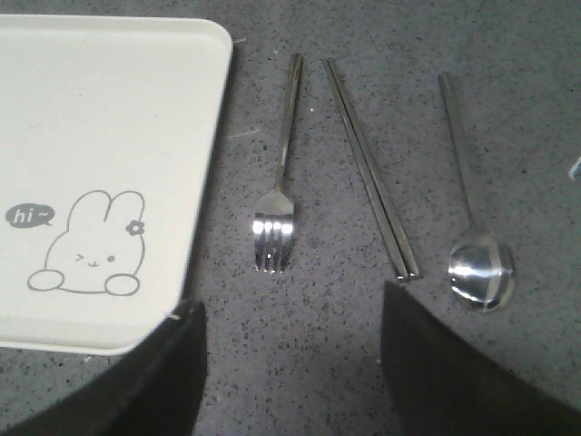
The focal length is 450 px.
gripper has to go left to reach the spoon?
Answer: Nope.
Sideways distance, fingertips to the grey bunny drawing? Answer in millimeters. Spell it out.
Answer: One hundred twenty-one millimetres to the left.
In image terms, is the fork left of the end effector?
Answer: Yep.
